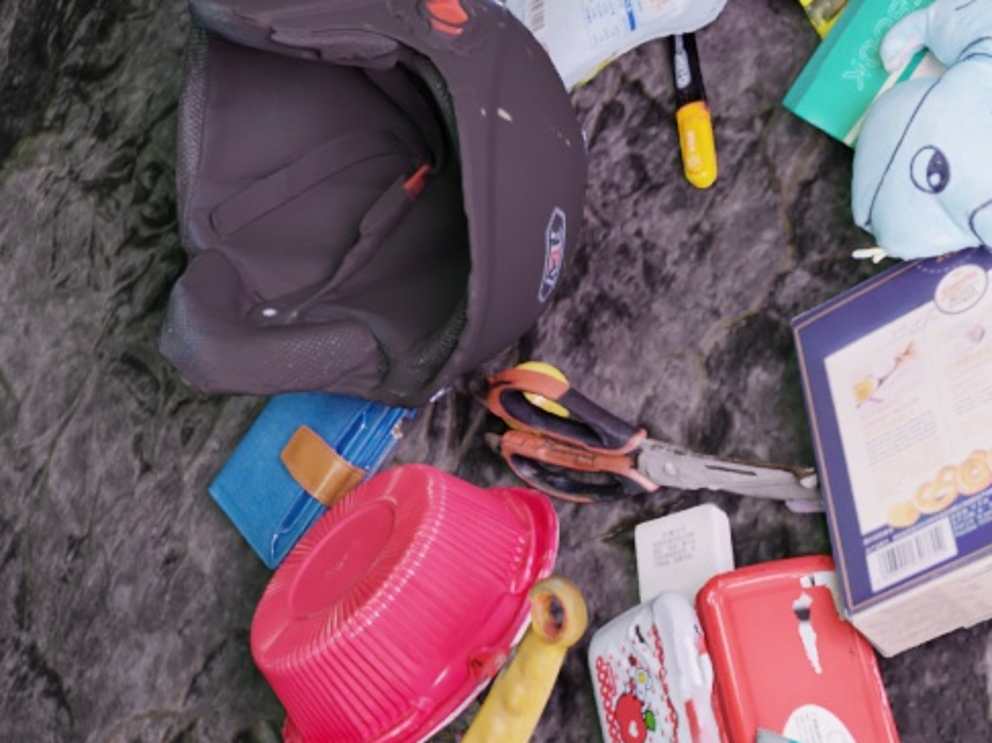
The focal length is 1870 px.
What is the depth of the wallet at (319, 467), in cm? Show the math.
Endpoints: (256, 556), (407, 411)
True span ≈ 12.4 cm
Apparent span = sqrt((407 - 256)^2 + (556 - 411)^2) = 209 px
Depth = focal length * true span / apparent span = 1870 * 12.4 / 209 = 110.9 cm
